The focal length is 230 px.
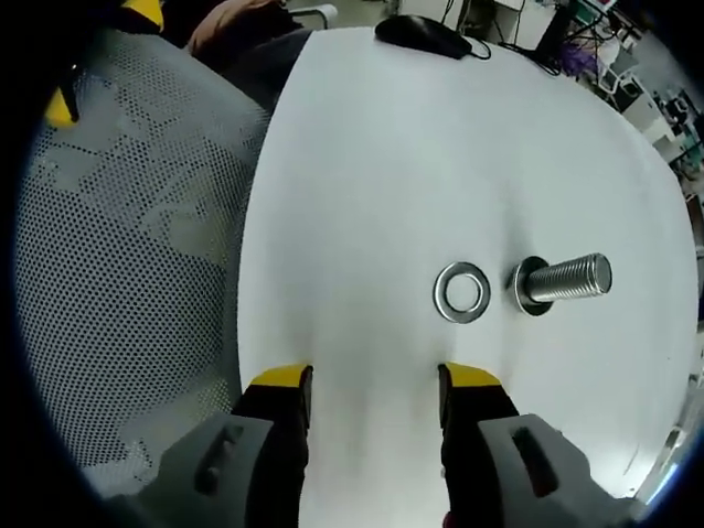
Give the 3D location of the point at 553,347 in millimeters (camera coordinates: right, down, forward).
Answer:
(149, 64, 117)

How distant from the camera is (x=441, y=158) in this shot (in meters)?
0.147

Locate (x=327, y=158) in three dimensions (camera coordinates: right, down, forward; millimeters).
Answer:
(-19, -76, 154)

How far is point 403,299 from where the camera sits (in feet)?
0.441

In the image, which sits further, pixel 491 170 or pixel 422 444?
pixel 491 170

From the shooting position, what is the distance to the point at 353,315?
5.33 inches

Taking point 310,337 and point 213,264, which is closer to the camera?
point 310,337

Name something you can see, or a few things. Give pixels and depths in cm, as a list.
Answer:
- washer (460, 293): 13.1 cm
- threaded stud (563, 280): 7.7 cm
- white table (363, 165): 15.1 cm

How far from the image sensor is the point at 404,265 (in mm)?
137

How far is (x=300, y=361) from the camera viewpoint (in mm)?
134

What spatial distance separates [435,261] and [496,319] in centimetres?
5.6

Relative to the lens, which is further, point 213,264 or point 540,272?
point 213,264

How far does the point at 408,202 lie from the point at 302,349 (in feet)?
0.377

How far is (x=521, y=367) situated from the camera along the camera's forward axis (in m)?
0.118

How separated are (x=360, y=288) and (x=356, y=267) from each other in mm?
13

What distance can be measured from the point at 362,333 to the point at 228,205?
14.9 centimetres

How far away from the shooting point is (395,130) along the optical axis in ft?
0.505

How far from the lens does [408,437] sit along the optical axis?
0.392 ft
